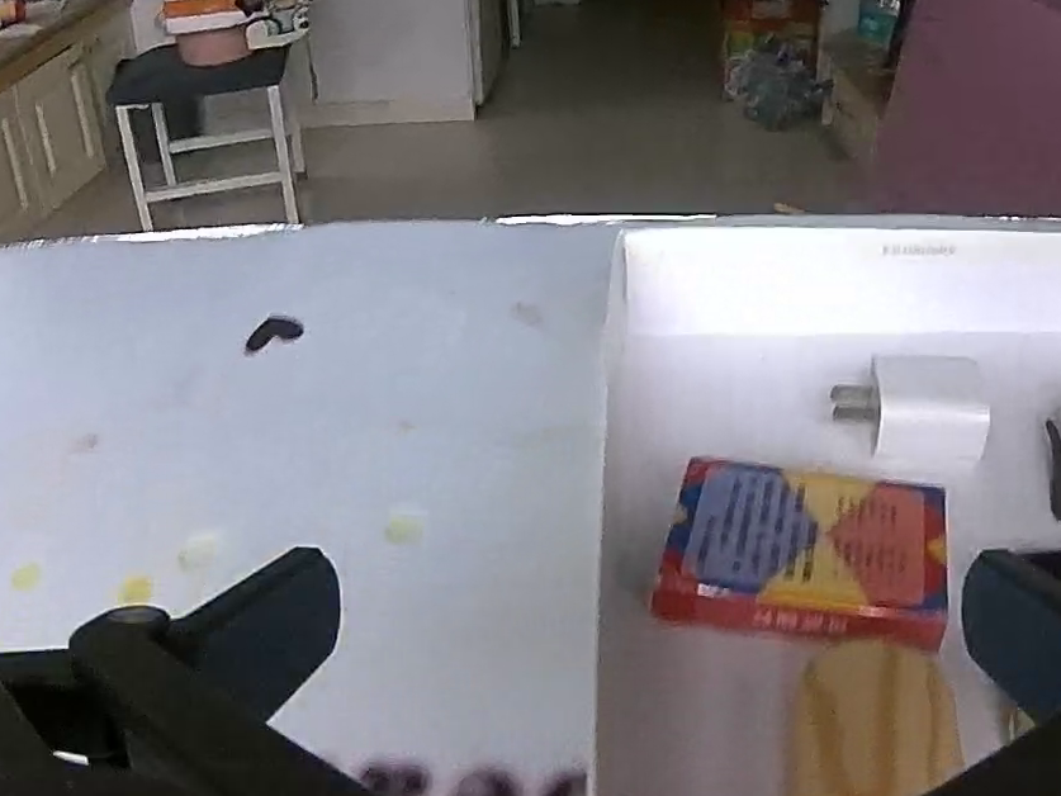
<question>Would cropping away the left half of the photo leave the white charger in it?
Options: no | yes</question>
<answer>yes</answer>
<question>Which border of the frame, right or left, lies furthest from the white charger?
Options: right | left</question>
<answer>left</answer>
